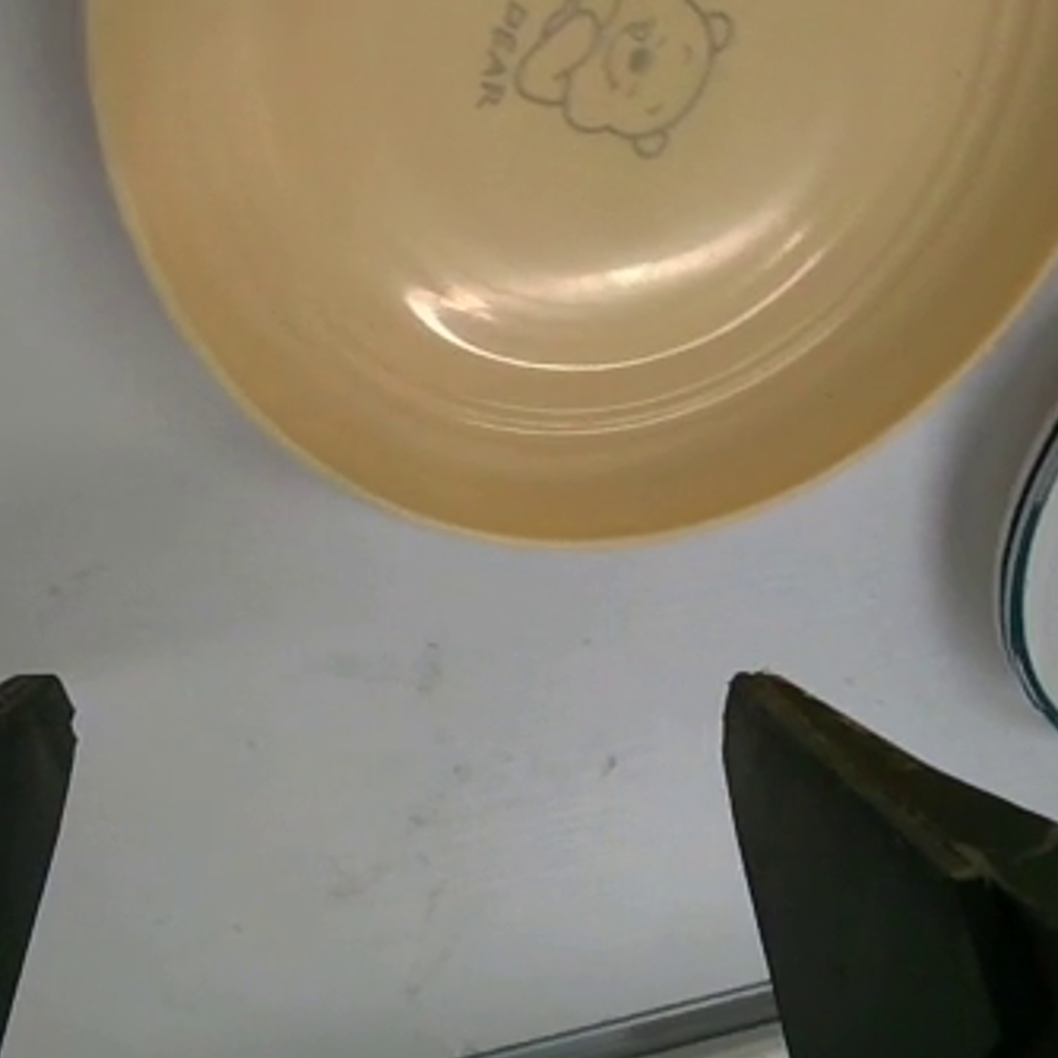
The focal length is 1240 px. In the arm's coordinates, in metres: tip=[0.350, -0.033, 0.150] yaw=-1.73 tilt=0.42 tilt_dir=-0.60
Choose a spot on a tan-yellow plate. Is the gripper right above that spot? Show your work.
Tan-yellow plate: at (587, 150)
Spot straight below the gripper: (308, 396)
Error right in the image ≈ 0.058 m
Error up in the image ≈ 0.040 m
Image right, in the arm's axes = (cos(yaw), sin(yaw)) = (cos(-1.73), sin(-1.73)) = (-0.159, -0.987)
Image up, in the arm's axes = (-sin(yaw), cos(yaw)) = (0.987, -0.159)
Move = error right * image right + error up * image up = 0.058 * (-0.159, -0.987) + 0.040 * (0.987, -0.159) = (0.030, -0.064) m
Goal = tip + move = (0.350, -0.033) + (0.030, -0.064) = (0.380, -0.097) m
Length of the move = sqrt(0.030^2 + (-0.064)^2) = 0.071 m
Lined up (within 0.02 m)? 0.071 >= 0.02, so no
